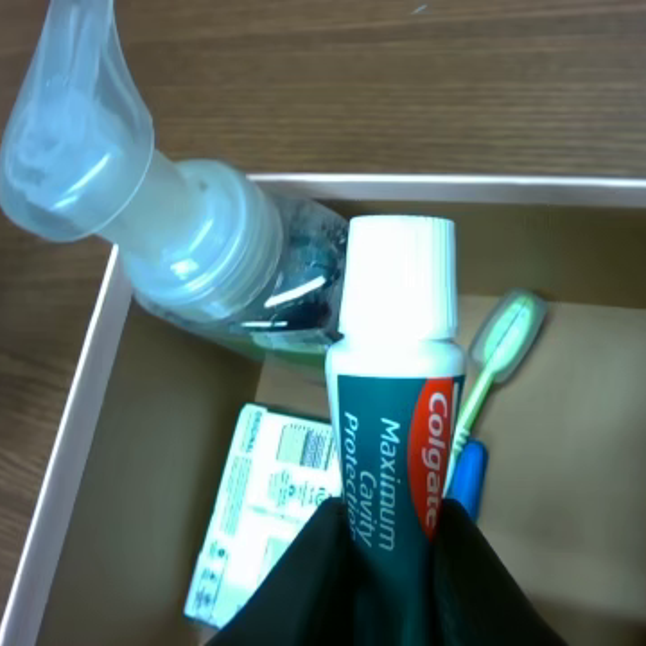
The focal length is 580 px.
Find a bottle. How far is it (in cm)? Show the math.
Position in the image: (395, 361)
Opposite edges: (334, 429), (451, 429)
Size in the image = 451 - 334 = 117 px
Physical size ≈ 1.6 cm
Distance from the camera = focal length * physical size / size in the image = 580 * 1.6 / 117 = 7.9 cm
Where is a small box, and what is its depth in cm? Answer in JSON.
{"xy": [618, 427], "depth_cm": 22.2}
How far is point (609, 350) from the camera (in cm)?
23.1
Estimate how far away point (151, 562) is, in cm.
21.5
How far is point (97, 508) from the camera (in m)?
0.187
